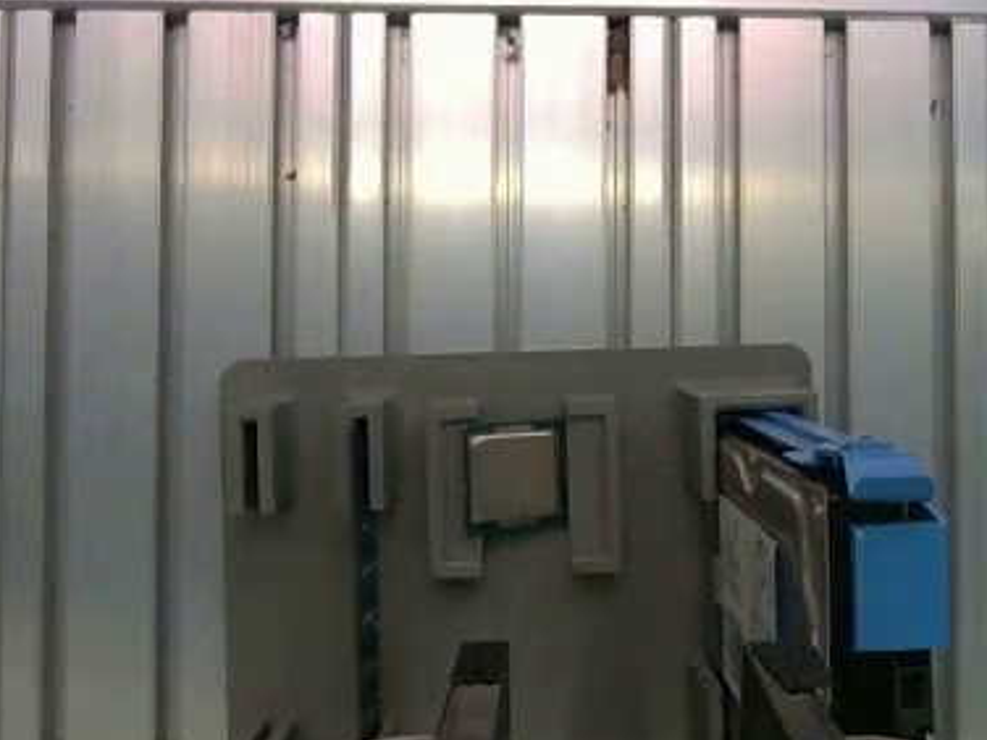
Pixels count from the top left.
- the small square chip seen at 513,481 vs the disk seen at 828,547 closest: The disk
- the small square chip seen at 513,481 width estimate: 3.1 cm
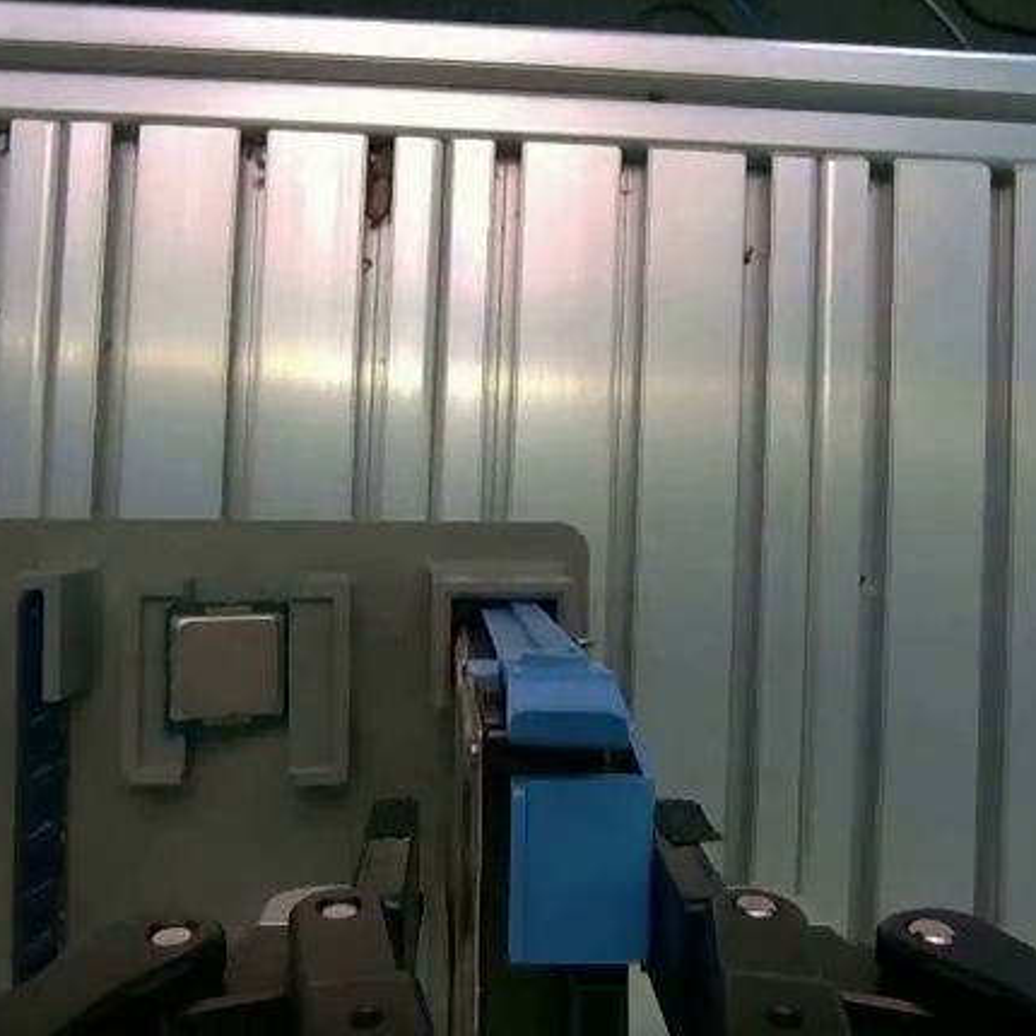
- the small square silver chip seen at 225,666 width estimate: 3.2 cm
